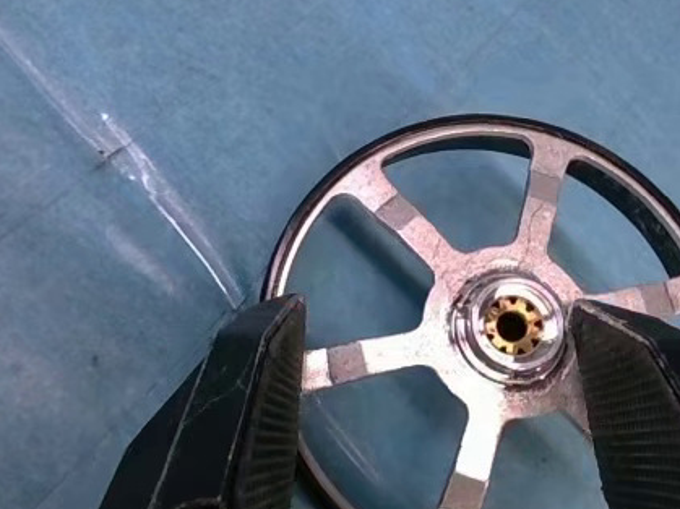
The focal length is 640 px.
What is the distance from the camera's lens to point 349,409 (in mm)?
112

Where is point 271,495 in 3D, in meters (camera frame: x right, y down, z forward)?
(-0.008, 0.029, 0.077)

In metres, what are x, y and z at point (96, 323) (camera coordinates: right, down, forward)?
(-0.040, 0.012, 0.107)

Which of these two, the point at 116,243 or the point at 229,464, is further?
the point at 116,243

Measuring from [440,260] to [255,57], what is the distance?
2.40 inches

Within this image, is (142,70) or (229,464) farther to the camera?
(142,70)

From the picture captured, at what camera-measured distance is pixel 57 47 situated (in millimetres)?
122

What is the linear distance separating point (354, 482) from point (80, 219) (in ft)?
0.214

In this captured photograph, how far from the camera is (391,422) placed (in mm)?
113

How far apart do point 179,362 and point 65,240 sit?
0.028 m

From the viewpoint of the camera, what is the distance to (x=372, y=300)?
0.397ft

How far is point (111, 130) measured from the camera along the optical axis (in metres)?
0.120

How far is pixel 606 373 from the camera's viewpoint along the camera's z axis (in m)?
0.088

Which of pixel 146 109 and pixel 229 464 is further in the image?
pixel 146 109

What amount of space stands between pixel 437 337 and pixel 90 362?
5.6 cm

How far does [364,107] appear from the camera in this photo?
0.463 feet

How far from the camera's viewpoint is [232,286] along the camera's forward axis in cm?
11.7

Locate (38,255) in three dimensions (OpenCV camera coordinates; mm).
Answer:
(-50, 0, 108)

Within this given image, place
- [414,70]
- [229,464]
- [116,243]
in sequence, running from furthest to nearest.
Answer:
1. [414,70]
2. [116,243]
3. [229,464]

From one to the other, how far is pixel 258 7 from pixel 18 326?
83mm

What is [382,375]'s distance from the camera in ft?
0.381

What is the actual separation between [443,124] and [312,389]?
0.059 meters

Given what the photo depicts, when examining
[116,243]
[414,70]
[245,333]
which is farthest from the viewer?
[414,70]
